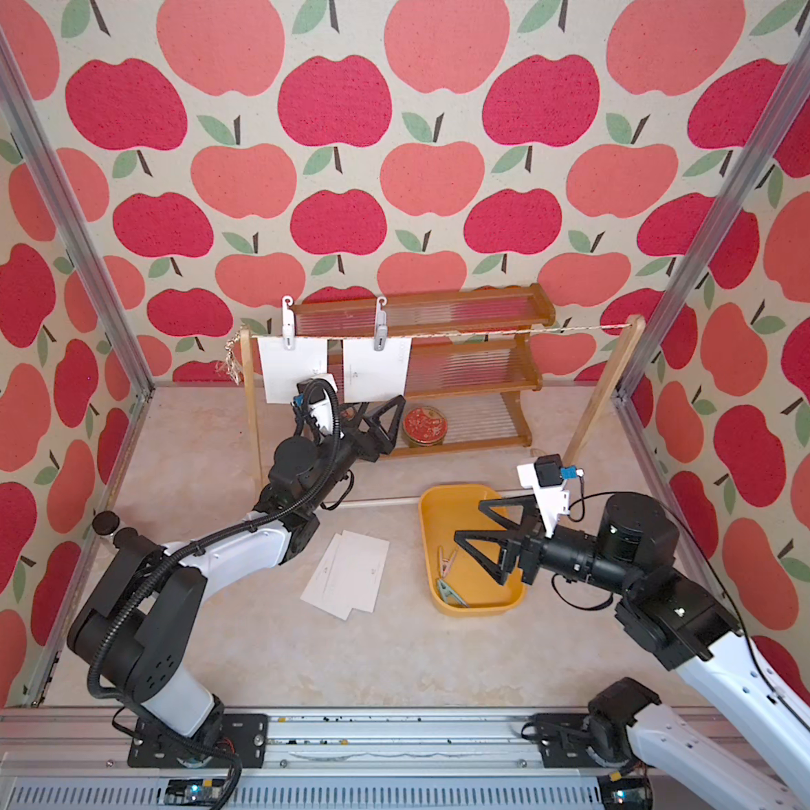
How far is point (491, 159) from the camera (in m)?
0.89
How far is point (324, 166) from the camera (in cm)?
89.9
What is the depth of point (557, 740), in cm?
74.9
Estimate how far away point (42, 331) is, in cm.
88.0
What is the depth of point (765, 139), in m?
0.82
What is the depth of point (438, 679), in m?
0.82
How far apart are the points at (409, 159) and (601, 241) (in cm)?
42.3
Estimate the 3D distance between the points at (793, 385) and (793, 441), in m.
0.09
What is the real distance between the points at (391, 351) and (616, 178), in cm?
57.8
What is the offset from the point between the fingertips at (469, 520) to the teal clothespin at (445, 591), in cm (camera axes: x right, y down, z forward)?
0.6, 16.5, 22.0
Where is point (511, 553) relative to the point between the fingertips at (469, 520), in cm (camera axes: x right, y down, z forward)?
2.7, 2.1, -9.5
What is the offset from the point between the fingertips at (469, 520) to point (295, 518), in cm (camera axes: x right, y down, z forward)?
-23.3, -0.1, 0.9
